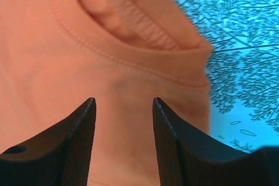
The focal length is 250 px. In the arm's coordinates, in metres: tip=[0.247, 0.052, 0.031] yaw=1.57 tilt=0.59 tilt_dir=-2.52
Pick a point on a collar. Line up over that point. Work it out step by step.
Collar: pixel (132, 35)
Spot straight below the gripper: (135, 88)
Error right in the picture: about -0.001 m
Error up in the picture: about 0.037 m
Picture right, in the arm's axes = (cos(yaw), sin(yaw)) = (cos(1.57), sin(1.57)) = (0.001, 1.000)
Picture up, in the arm's axes = (-sin(yaw), cos(yaw)) = (-1.000, 0.001)
Move = error right * picture right + error up * picture up = -0.001 * (0.001, 1.000) + 0.037 * (-1.000, 0.001) = (-0.037, -0.001) m
Goal = tip + move = (0.247, 0.052) + (-0.037, -0.001) = (0.210, 0.051) m
Distance to move = sqrt((-0.037)^2 + (-0.001)^2) = 0.037 m
Lined up before the move (within 0.02 m)? 0.037 >= 0.02, so no
